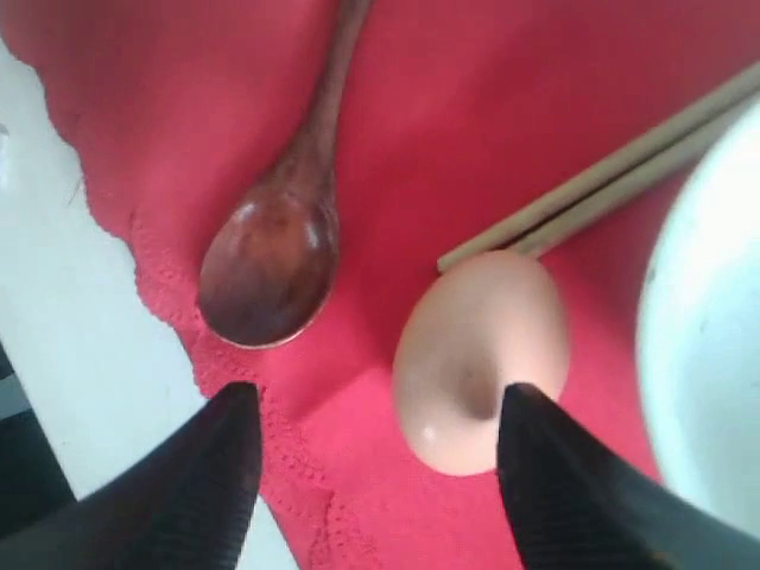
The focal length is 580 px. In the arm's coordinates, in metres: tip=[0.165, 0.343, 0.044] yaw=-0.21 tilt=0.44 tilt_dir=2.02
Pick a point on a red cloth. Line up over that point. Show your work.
Red cloth: at (481, 101)
Spot straight below the gripper: (410, 396)
Gap right in the picture ≈ 0.013 m
Gap up in the picture ≈ 0.080 m
Picture right, in the arm's axes = (cos(yaw), sin(yaw)) = (cos(-0.21), sin(-0.21)) = (0.978, -0.208)
Picture up, in the arm's axes = (-sin(yaw), cos(yaw)) = (0.208, 0.978)
Move = gap right × picture right + gap up × picture up = 0.013 × (0.978, -0.208) + 0.080 × (0.208, 0.978) = (0.029, 0.076) m
Target = tip + move = (0.165, 0.343) + (0.029, 0.076) = (0.194, 0.419) m
Length of the move = √(0.029² + 0.076²) = 0.081 m
Lined up before the move (within 0.02 m)? 0.081 ≥ 0.02, so no
